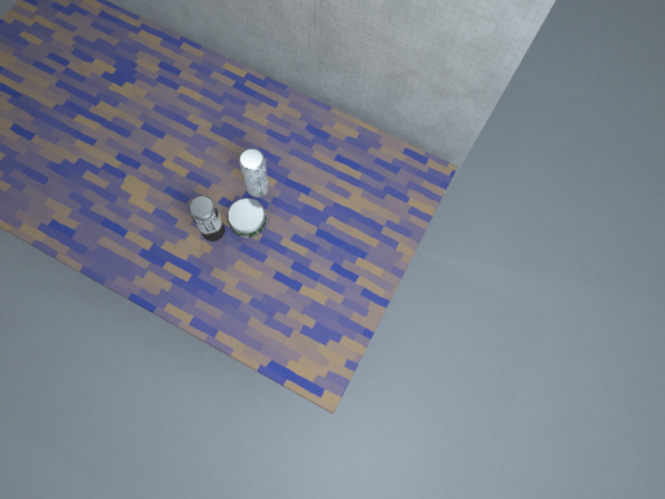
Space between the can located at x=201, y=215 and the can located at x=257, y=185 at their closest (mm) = 92
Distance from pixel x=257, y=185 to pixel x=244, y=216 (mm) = 74
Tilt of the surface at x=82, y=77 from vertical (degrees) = 90
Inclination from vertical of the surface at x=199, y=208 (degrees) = 89
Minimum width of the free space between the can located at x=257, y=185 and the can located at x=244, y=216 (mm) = 17
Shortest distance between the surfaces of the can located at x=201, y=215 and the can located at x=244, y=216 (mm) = 11
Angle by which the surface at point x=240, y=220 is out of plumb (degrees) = 90
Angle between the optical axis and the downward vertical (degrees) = 20
